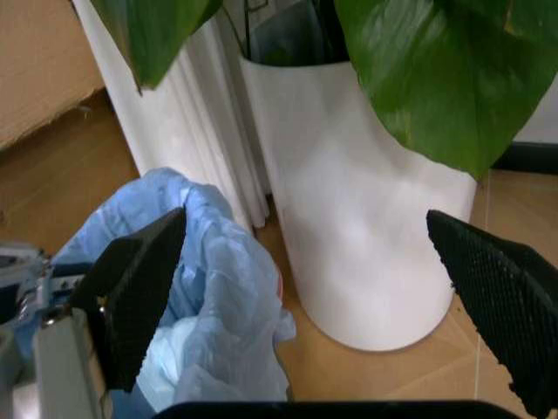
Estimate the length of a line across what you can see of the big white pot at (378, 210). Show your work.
Real span ≈ 45.2 cm
Endpoints: (342, 63), (412, 342)
Span in the image = √((412 - 342)² + (342 - 63)²) = 288 px
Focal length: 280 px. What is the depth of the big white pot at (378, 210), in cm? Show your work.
Depth = focal length · real span / span in the image = 280 · 45.2 / 288 = 43.9 cm
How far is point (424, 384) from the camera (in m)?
0.52
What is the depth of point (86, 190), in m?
0.70
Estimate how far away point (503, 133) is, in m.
0.23
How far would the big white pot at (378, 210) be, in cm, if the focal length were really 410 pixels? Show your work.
Depth = focal length · real span / span in the image = 410 · 45.2 / 288 = 64.3 cm
